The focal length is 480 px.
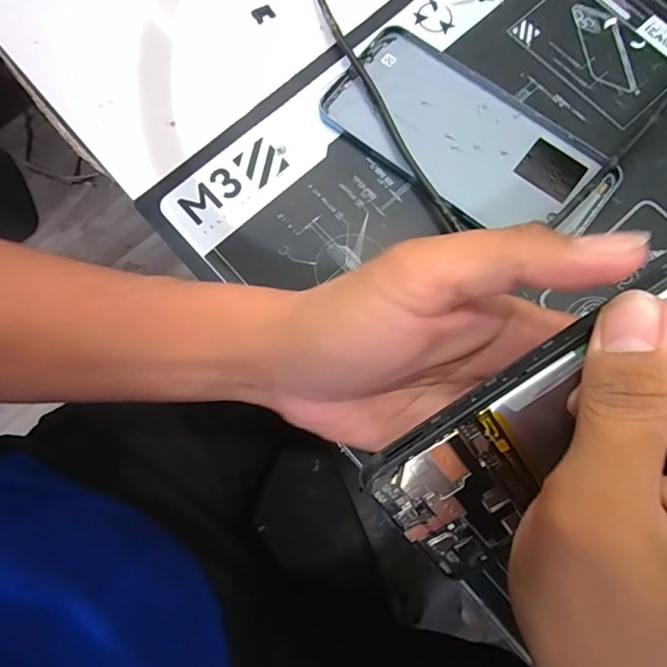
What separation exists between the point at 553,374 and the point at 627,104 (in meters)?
0.217

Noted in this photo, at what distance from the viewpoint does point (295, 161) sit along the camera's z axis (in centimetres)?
27.4

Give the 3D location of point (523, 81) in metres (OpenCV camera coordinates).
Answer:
(0.113, -0.150, 0.283)

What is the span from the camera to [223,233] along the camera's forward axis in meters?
0.265

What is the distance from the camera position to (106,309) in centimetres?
21.1

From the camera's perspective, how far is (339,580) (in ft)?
1.710

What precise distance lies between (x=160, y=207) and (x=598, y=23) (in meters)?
0.287

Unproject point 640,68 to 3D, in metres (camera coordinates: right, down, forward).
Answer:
(0.184, -0.159, 0.285)

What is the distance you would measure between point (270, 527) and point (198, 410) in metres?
0.183

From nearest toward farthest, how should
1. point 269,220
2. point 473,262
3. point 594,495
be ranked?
1. point 594,495
2. point 473,262
3. point 269,220

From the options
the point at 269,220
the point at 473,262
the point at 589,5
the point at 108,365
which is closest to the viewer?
the point at 473,262

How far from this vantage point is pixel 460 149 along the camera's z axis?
10.75 inches

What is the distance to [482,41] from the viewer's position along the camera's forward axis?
292 millimetres

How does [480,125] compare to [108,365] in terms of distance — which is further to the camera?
[480,125]

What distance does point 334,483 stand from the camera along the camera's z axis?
0.562m

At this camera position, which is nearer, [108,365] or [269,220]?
[108,365]

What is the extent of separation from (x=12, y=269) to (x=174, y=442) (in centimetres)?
25.0

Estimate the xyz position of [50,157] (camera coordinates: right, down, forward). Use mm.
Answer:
(-689, -428, 1157)

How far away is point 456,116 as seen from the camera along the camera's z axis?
277mm

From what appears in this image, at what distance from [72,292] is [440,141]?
8.30 inches

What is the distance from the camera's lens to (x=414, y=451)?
162 millimetres

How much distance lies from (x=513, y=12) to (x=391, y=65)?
8.6 centimetres

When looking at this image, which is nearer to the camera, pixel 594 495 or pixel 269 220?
pixel 594 495
